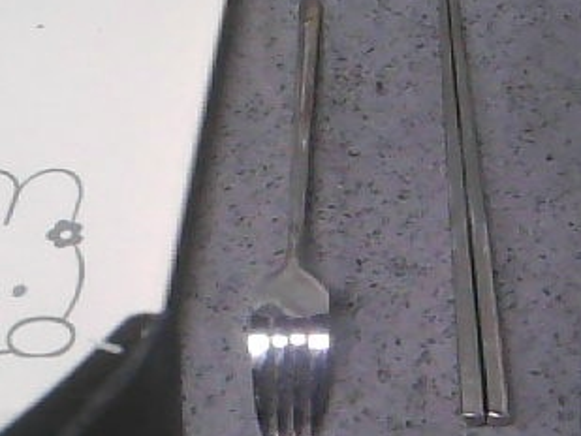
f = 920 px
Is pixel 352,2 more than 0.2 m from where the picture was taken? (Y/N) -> Y
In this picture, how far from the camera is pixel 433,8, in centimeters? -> 37.0 cm
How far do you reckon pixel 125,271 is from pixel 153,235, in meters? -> 0.015 m
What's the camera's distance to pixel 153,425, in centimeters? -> 10.7 cm
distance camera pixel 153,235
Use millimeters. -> 318 mm
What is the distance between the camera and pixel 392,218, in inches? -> 12.4 in
